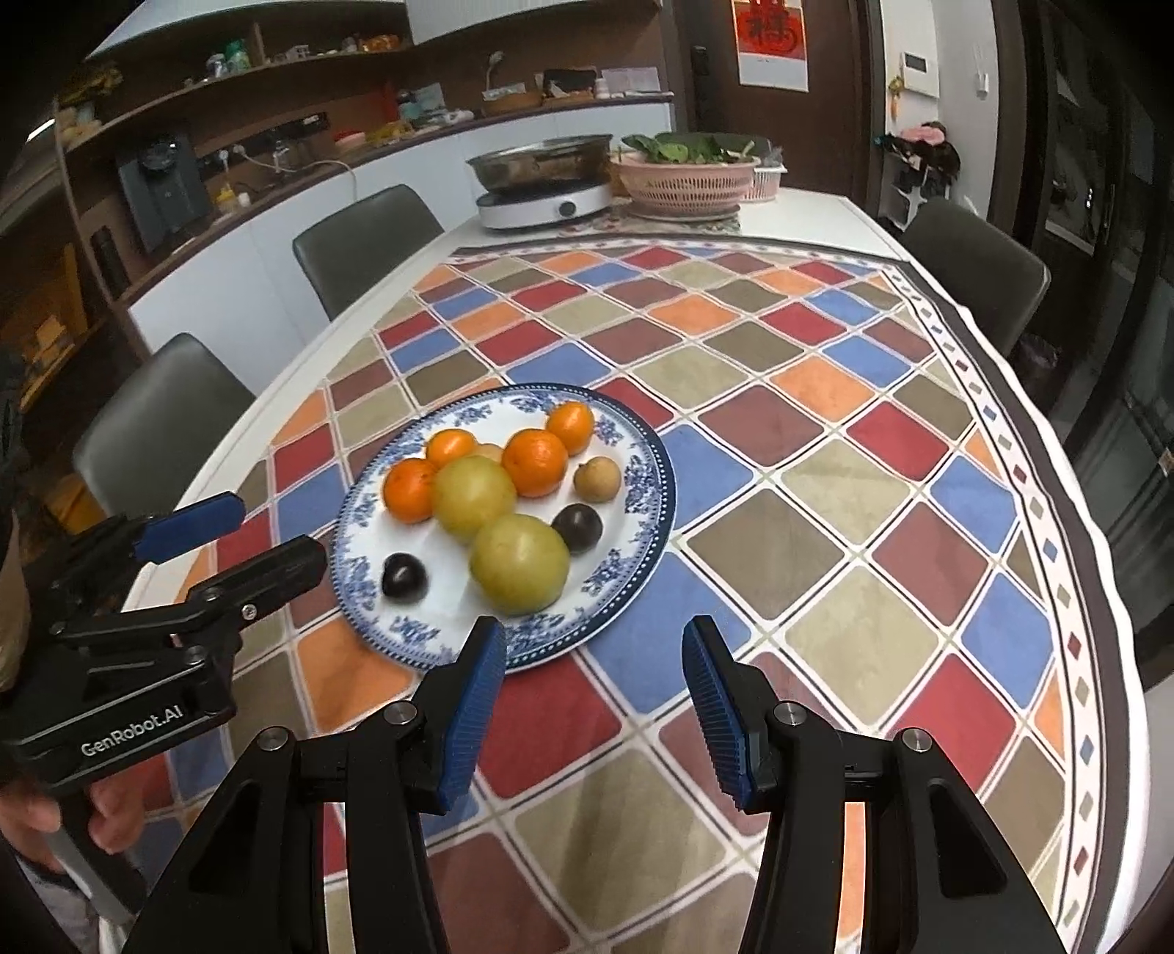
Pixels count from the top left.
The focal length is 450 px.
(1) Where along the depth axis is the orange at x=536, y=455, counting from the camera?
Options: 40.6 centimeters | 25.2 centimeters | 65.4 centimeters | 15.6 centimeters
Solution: 25.2 centimeters
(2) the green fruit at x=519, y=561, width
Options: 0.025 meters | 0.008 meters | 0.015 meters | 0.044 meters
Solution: 0.044 meters
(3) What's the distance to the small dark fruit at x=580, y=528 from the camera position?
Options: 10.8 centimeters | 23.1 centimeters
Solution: 23.1 centimeters
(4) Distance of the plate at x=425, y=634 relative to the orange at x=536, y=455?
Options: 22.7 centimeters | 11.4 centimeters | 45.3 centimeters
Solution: 11.4 centimeters
